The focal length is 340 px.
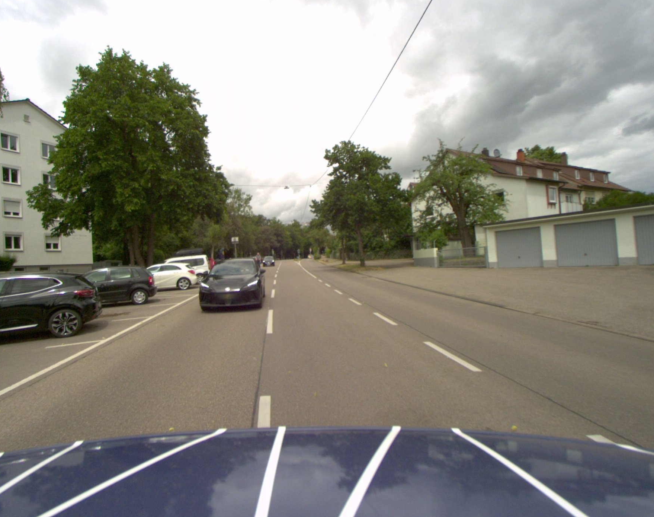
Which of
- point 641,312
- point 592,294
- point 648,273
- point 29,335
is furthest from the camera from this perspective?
point 648,273

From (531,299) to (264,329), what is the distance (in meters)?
8.13

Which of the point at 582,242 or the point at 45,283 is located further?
the point at 582,242

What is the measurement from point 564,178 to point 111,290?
4454cm

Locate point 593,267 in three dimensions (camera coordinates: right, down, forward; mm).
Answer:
(12100, 385, 17541)

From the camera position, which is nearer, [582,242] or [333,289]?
[333,289]

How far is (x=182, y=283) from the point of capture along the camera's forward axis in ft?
53.9

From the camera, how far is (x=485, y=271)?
20.5 meters

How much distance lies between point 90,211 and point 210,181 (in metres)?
8.33

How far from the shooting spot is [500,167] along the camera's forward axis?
35.3m

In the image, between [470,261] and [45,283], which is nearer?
[45,283]

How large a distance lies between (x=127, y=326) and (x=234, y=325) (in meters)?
2.86

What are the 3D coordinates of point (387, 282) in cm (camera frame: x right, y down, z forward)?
(307, 128, 1873)

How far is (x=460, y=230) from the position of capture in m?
28.7

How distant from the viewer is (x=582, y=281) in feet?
44.2

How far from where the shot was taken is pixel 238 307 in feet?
30.8

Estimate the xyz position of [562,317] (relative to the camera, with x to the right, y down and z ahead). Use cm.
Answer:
(528, 134, 858)

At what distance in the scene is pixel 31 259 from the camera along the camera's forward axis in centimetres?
2423

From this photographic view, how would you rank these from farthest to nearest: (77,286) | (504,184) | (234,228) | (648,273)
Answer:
(234,228)
(504,184)
(648,273)
(77,286)

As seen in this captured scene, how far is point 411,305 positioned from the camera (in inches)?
438

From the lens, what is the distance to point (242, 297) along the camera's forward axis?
9.10 m

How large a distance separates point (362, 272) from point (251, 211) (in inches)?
1821

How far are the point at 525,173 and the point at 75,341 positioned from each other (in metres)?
38.1
